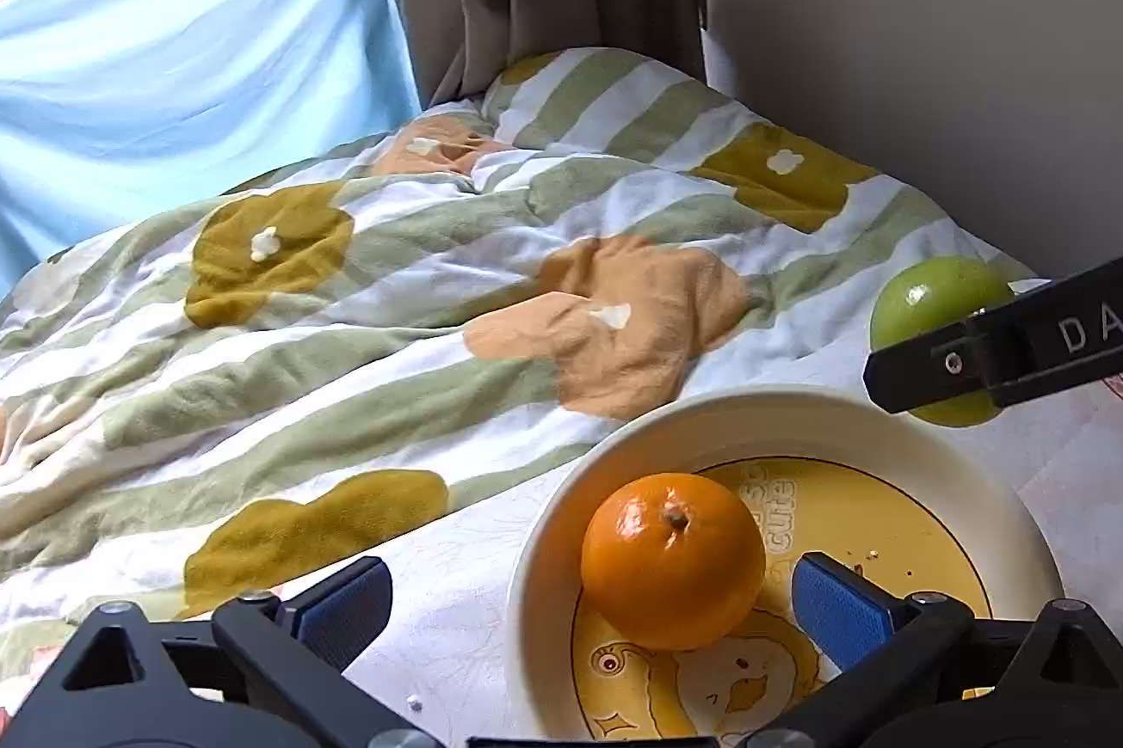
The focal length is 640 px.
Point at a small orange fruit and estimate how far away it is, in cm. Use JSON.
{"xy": [670, 550], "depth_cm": 19.4}
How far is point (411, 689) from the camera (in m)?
0.220
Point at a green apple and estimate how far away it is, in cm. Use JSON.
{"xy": [934, 294], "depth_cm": 16.0}
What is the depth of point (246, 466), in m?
0.549
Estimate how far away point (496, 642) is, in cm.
23.1
